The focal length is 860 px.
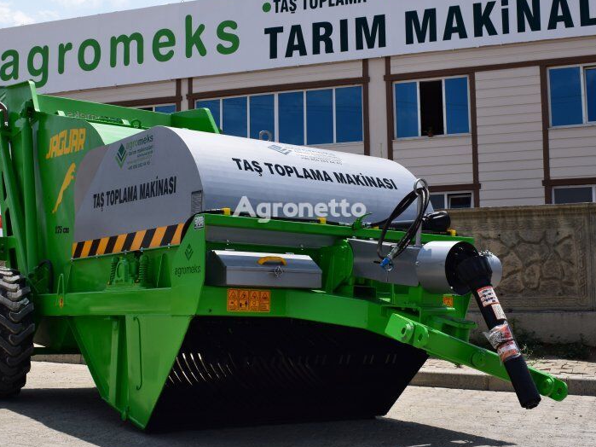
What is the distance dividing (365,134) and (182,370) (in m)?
15.2

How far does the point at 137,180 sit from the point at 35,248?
84.7 inches

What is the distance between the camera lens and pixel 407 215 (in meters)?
6.91

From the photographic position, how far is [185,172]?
5952 millimetres

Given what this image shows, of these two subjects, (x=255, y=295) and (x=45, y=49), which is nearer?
(x=255, y=295)

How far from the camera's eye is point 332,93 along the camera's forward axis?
21.1 meters

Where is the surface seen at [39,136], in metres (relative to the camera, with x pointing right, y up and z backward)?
(-2.51, 0.85, -8.36)

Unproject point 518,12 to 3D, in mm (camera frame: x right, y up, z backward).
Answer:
(4974, 4753, -19376)

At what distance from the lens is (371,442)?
6.21 meters

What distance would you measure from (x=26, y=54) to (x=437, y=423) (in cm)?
1974

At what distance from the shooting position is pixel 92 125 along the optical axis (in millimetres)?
7554

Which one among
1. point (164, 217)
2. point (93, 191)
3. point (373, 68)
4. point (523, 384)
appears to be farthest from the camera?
point (373, 68)

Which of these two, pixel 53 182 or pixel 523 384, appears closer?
pixel 523 384

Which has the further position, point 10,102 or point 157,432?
point 10,102

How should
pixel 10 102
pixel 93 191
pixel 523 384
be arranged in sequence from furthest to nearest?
1. pixel 10 102
2. pixel 93 191
3. pixel 523 384

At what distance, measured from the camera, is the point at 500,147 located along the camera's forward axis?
19.8 meters

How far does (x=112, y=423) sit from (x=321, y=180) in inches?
99.0

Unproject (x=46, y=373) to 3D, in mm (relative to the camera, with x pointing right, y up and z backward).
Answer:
(-3188, -1896, -10979)

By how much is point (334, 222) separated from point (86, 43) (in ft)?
60.3

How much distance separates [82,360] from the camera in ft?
40.6

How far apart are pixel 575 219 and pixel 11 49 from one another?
58.1 feet

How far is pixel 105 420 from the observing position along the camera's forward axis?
6.95 meters

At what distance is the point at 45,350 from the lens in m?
8.09
